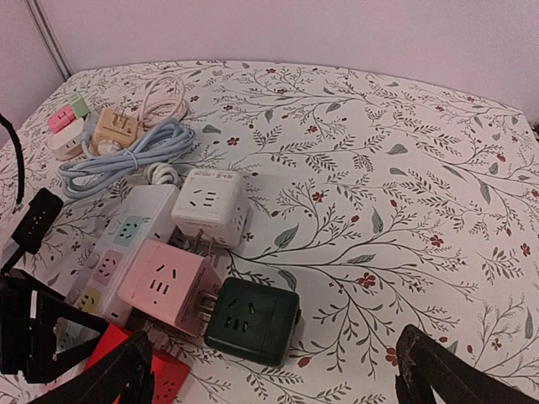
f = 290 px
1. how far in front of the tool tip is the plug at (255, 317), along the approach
Close to 0.071 metres.
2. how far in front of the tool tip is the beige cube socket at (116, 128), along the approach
Close to 0.277 metres.
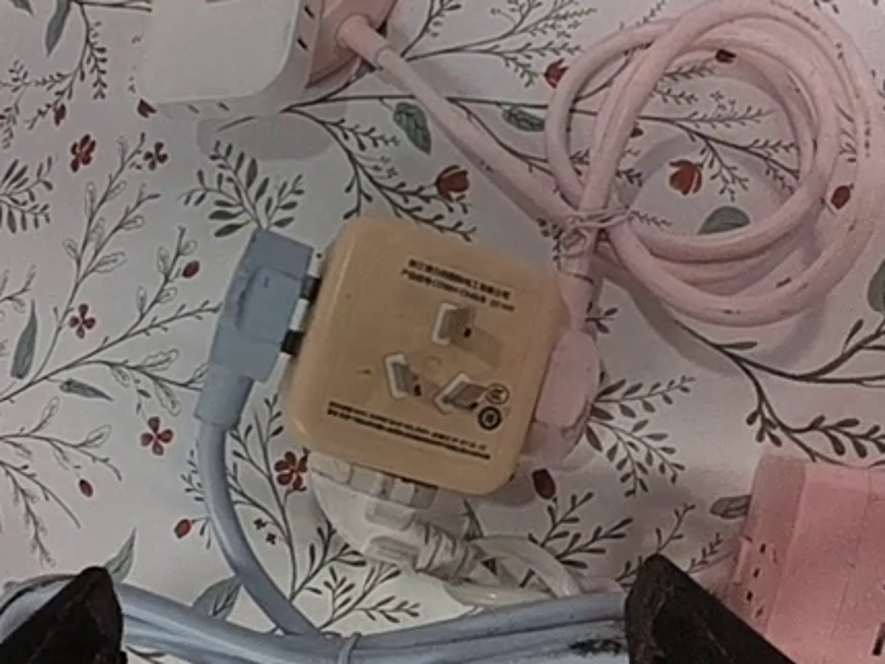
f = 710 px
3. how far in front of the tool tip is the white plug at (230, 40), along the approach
Close to 0.173 metres.
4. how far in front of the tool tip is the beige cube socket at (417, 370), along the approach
Close to 0.066 metres.
